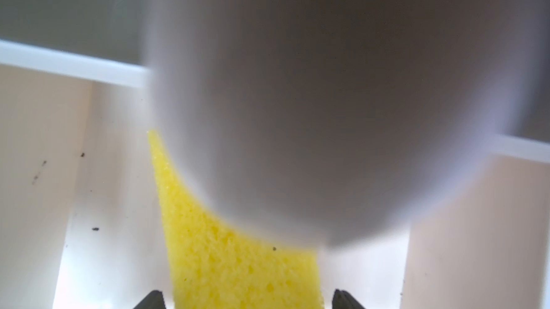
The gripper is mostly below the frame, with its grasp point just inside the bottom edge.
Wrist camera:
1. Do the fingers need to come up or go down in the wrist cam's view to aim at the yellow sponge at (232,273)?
up
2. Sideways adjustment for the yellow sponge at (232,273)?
left by 8 mm
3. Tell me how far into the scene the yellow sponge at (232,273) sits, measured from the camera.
90 mm
